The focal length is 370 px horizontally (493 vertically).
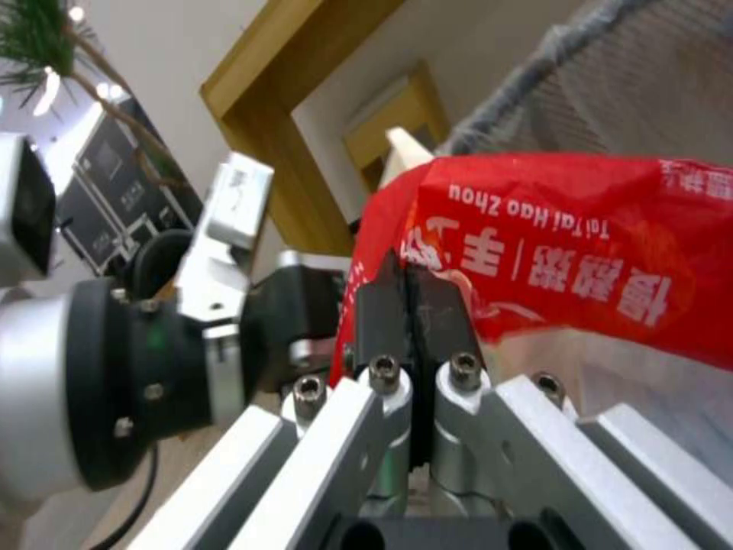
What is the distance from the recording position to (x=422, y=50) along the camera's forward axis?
143.3 centimetres

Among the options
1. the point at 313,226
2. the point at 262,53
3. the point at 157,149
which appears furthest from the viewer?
the point at 157,149

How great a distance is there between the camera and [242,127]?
4.736 ft

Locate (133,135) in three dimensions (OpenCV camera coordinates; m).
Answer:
(-1.736, -0.780, 2.726)

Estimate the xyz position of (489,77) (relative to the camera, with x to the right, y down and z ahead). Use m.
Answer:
(0.449, -0.550, 1.368)

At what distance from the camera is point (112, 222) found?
321.5 cm

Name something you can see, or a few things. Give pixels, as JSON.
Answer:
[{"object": "wrapper", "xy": [573, 252]}]

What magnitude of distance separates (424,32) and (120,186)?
276.6cm

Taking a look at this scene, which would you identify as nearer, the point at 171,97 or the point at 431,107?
the point at 431,107

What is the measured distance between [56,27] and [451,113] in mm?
2441

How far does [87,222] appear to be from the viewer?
10.940 feet

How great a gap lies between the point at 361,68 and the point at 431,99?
347 mm

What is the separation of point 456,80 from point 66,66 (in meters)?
2.60

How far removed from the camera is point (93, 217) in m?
3.27

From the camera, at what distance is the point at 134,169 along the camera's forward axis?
2877 mm

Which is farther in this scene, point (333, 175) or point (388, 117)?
point (333, 175)

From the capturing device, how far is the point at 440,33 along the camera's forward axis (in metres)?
1.38

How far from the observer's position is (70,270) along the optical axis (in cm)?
210.3
